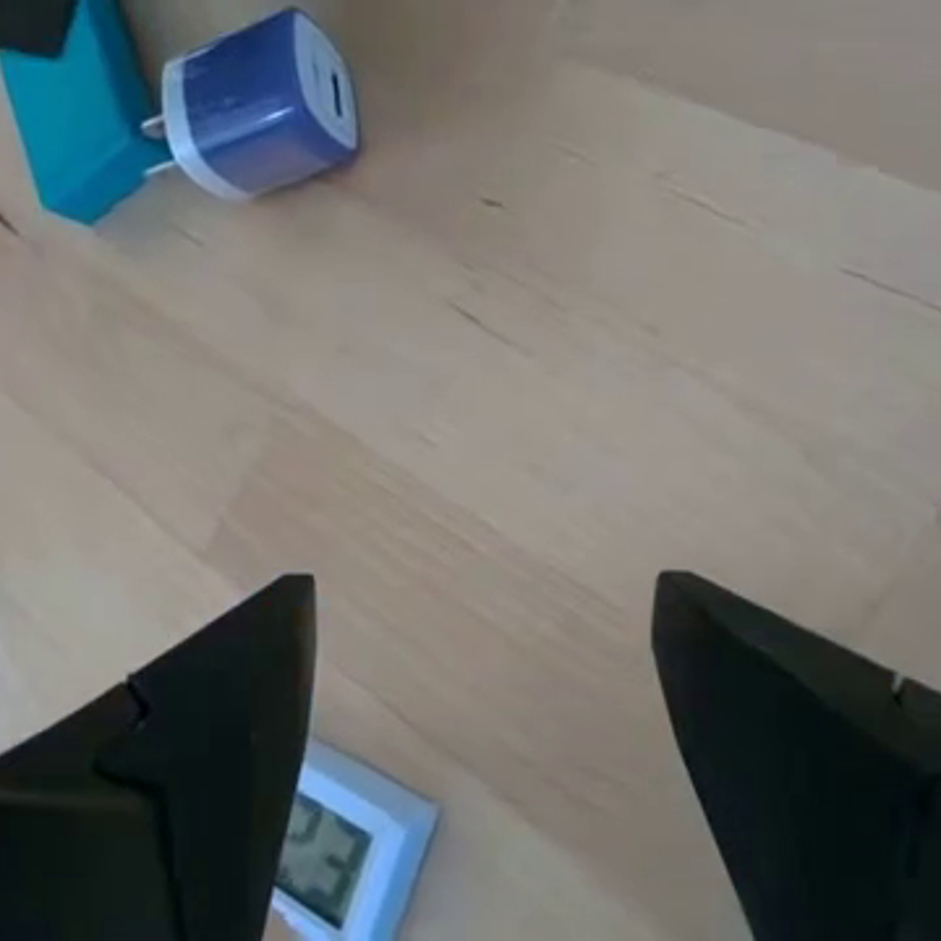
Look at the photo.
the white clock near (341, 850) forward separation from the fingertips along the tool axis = 4.2 cm
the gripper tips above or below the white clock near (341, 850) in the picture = above
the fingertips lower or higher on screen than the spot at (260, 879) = higher
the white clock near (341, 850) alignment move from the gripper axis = left 2.6 cm, down 8.1 cm
